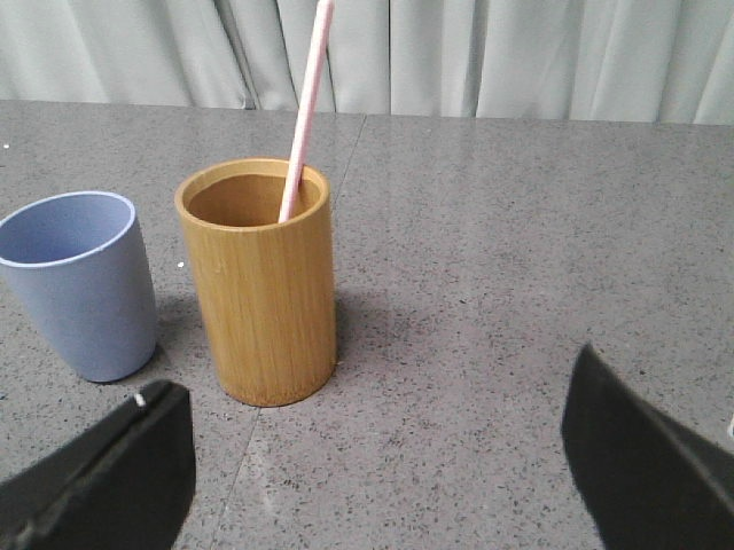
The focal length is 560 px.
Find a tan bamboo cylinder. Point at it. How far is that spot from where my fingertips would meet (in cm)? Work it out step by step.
Where the fingertips would meet: pixel (377, 416), depth ≈ 11.7 cm
Tan bamboo cylinder: pixel (264, 272), depth ≈ 28.8 cm
Forward = object depth - fingertip depth = 28.8 - 11.7 = 17.1 cm
Right of the fingertips ≈ -5.3 cm
Down from the fingertips ≈ -2.7 cm
Total distance = √(forward² + right² + down²) = √(17.1² + (-5.3)² + (-2.7)²) = 18.1 cm
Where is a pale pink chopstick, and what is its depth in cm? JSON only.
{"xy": [322, 22], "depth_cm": 29.3}
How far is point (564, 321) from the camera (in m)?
0.41
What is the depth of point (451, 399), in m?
0.35
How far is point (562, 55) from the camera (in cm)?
66.6
